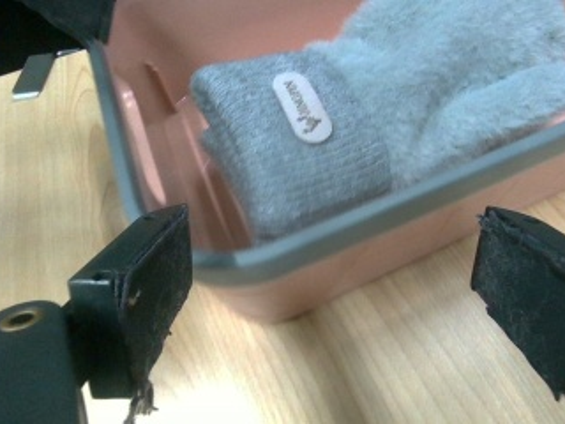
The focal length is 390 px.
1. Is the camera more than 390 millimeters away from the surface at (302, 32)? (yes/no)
no
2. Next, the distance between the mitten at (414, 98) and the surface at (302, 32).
143 millimeters
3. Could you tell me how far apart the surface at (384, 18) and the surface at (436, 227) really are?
106 millimeters
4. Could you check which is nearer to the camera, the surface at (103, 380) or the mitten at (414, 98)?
the surface at (103, 380)
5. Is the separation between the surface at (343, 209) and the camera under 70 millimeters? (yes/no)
no
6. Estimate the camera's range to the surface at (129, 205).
118 millimeters
